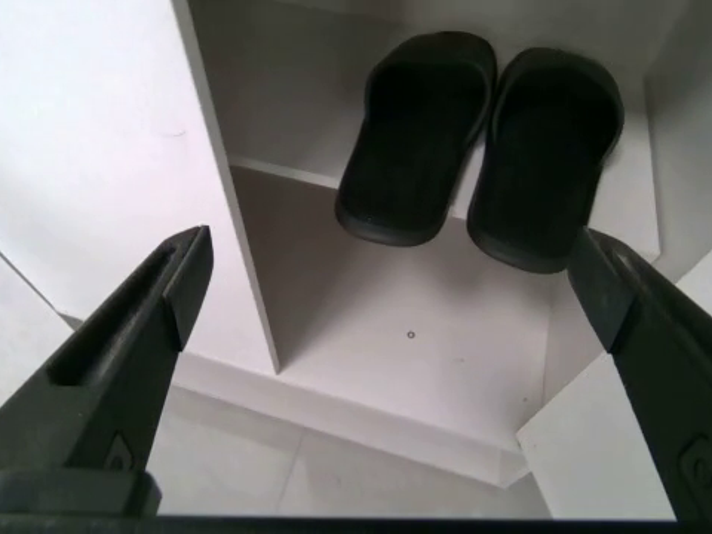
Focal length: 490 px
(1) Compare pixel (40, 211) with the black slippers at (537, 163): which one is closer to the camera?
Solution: pixel (40, 211)
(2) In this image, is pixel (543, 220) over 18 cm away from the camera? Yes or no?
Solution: Yes.
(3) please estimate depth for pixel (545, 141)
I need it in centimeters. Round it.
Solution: 35
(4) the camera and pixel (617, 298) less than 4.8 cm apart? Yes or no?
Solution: No.
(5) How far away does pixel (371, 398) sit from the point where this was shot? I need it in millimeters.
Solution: 504
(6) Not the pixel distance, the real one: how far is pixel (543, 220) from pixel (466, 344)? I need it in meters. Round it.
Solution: 0.23
